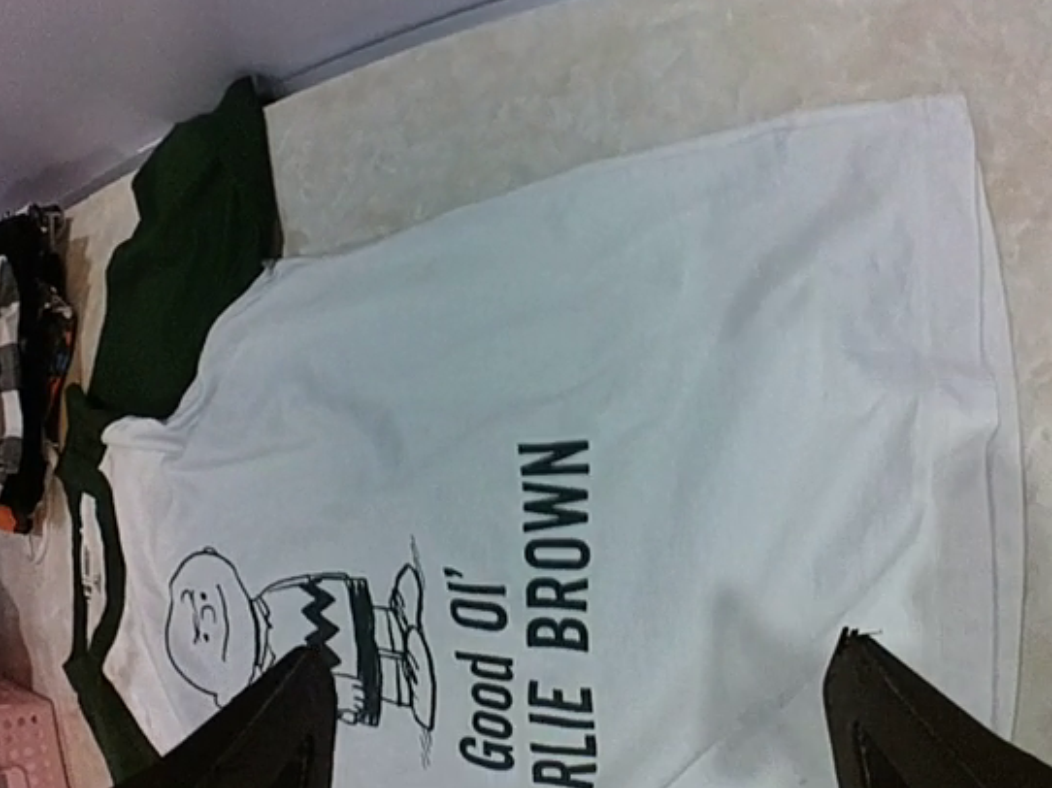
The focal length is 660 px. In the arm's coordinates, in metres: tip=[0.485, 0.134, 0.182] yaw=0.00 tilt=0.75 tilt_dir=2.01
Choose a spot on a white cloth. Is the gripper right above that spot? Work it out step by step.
White cloth: pixel (750, 323)
Going straight down, the gripper lands at: (738, 567)
Gap right in the picture ≈ 0.010 m
Gap up in the picture ≈ 0.097 m
Picture right, in the arm's axes = (cos(yaw), sin(yaw)) = (cos(0.00), sin(0.00)) = (1.000, 0.000)
Picture up, in the arm's axes = (-sin(yaw), cos(yaw)) = (0.000, 1.000)
Move = gap right · picture right + gap up · picture up = 0.010 · (1.000, 0.000) + 0.097 · (0.000, 1.000) = (0.010, 0.097) m
New position = tip + move = (0.485, 0.134) + (0.010, 0.097) = (0.495, 0.231) m
Distance to move = √(0.010² + 0.097²) = 0.098 m
Lined up (within 0.02 m)? 0.098 ≥ 0.02, so no
